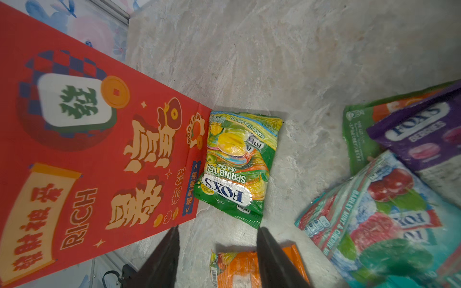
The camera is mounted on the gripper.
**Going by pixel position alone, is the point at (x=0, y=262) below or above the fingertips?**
Below.

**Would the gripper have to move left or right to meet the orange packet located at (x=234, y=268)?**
Right.

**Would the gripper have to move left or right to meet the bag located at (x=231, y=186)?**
Right.

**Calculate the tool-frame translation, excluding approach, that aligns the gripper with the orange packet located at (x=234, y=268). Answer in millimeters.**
Right 27 mm, down 186 mm.

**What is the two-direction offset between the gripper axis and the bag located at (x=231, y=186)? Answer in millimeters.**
Right 24 mm, down 90 mm.

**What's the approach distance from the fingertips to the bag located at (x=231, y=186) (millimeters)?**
146 mm.

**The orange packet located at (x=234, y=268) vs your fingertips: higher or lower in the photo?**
Lower.

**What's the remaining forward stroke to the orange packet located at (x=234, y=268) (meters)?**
0.081 m.

